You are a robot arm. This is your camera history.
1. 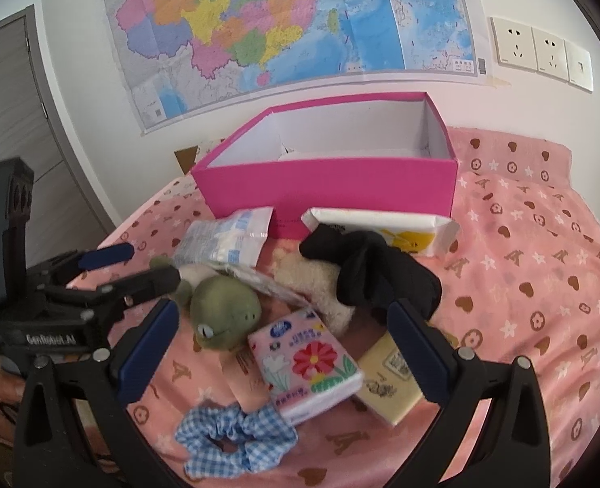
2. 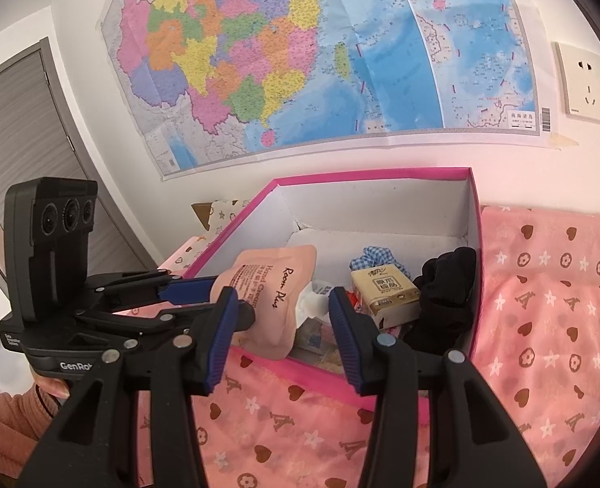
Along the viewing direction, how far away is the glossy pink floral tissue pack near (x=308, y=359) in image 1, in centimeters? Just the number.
14.1

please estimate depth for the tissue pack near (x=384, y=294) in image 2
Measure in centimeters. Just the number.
20.8

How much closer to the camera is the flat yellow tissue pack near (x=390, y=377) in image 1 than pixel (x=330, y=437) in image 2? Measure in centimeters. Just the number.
4.0

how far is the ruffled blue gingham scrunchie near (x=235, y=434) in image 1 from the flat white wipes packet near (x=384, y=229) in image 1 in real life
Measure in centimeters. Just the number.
18.8

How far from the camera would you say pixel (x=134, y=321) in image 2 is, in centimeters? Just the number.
10.1

